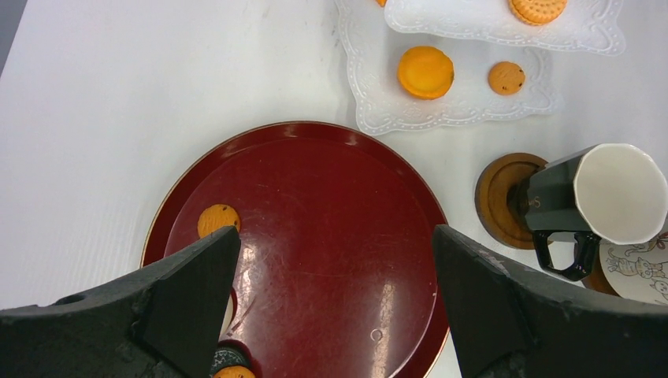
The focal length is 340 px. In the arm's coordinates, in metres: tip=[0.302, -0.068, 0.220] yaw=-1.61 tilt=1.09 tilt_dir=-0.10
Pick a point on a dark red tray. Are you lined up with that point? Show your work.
Dark red tray: at (339, 316)
Spot straight below the gripper: (314, 248)
Offset right in the image ≈ 0.026 m
Offset up in the image ≈ -0.069 m
Image right, in the arm's axes = (cos(yaw), sin(yaw)) = (cos(-1.61), sin(-1.61)) = (-0.039, -0.999)
Image up, in the arm's axes = (-sin(yaw), cos(yaw)) = (0.999, -0.039)
Move = offset right · image right + offset up · image up = 0.026 · (-0.039, -0.999) + (-0.069) · (0.999, -0.039) = (-0.070, -0.023) m
Goal = tip + move = (0.302, -0.068) + (-0.070, -0.023) = (0.232, -0.091) m
Length of the move = √((-0.070)² + (-0.023)²) = 0.074 m
Lined up (within 0.02 m)? 0.074 ≥ 0.02, so no
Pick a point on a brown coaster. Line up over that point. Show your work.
Brown coaster: at (513, 167)
Spot straight below the gripper: (314, 248)
Offset right in the image ≈ 0.224 m
Offset up in the image ≈ 0.088 m
Image right, in the arm's axes = (cos(yaw), sin(yaw)) = (cos(-1.61), sin(-1.61)) = (-0.039, -0.999)
Image up, in the arm's axes = (-sin(yaw), cos(yaw)) = (0.999, -0.039)
Move = offset right · image right + offset up · image up = 0.224 · (-0.039, -0.999) + 0.088 · (0.999, -0.039) = (0.079, -0.227) m
Goal = tip + move = (0.302, -0.068) + (0.079, -0.227) = (0.381, -0.295) m
Length of the move = √(0.079² + (-0.227)²) = 0.240 m
Lined up before moving (within 0.02 m)? 0.240 ≥ 0.02, so no
